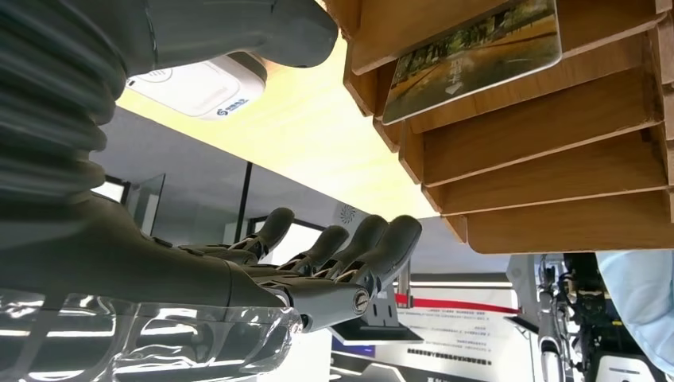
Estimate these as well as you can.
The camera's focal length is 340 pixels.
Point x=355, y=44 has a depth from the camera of 0.152 m.
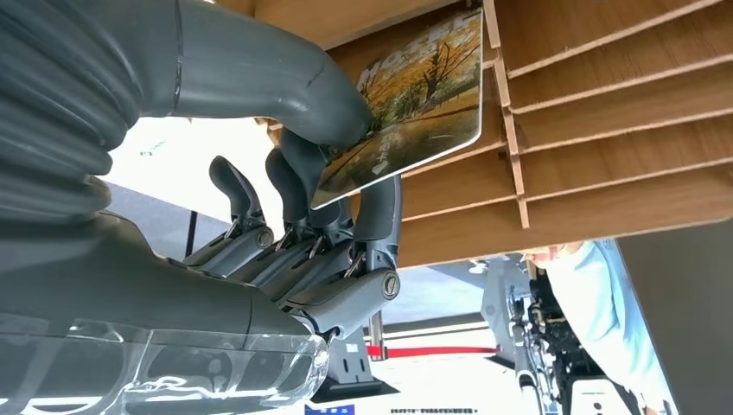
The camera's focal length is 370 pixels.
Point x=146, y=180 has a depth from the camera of 0.382 m.
